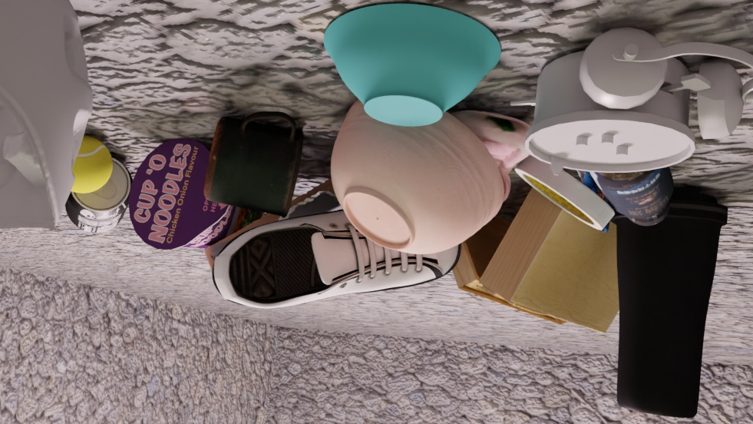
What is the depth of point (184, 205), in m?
0.736
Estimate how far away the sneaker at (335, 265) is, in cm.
66.3
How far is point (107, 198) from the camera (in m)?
0.866
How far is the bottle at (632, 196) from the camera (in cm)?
60.2
